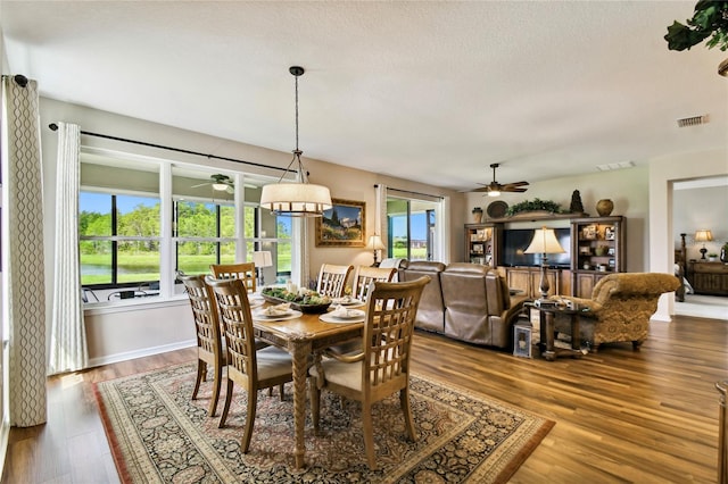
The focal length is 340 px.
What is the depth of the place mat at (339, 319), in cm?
225.2
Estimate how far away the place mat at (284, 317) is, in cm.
232.2
